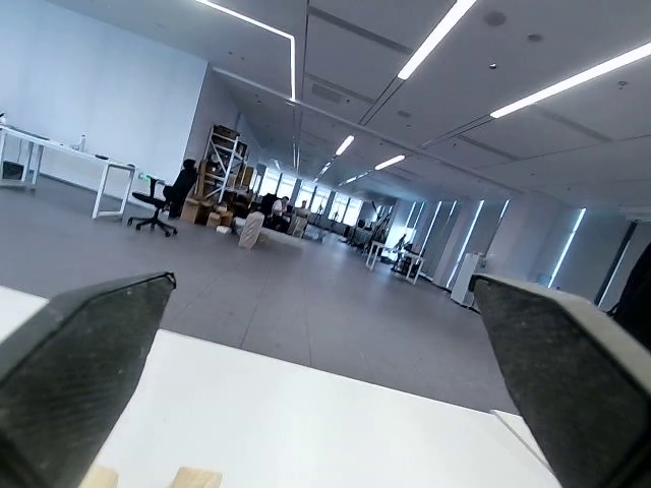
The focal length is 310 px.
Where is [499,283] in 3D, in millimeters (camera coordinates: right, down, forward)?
(46, 6, 81)

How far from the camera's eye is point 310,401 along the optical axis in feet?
1.355

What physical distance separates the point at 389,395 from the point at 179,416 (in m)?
0.310

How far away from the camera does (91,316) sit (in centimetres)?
6.1

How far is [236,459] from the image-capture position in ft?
0.949

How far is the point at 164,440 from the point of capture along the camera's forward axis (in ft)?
0.930

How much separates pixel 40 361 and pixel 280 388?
15.73 inches

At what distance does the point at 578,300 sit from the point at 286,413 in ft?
1.220

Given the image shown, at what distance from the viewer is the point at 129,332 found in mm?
74

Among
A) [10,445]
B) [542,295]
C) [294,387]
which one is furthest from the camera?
[294,387]

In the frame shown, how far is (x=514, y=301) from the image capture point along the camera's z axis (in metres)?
0.075

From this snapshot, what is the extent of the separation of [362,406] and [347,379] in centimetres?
5.9

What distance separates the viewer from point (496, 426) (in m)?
0.508

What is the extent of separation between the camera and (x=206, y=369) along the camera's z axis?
0.408m

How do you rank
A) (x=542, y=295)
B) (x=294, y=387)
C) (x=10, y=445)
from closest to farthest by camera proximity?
(x=10, y=445) → (x=542, y=295) → (x=294, y=387)

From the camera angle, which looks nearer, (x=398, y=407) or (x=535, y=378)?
(x=535, y=378)

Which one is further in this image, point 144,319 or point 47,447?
point 144,319

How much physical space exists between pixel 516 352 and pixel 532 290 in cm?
1.6

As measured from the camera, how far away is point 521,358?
7.2 centimetres

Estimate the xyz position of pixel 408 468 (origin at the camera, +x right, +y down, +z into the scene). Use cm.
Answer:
(9.6, 23.5, 35.1)

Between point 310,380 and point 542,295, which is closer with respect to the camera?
point 542,295

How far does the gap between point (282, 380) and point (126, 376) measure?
0.390 meters

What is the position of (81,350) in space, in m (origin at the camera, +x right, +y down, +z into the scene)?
(-0.045, 0.017, 0.058)
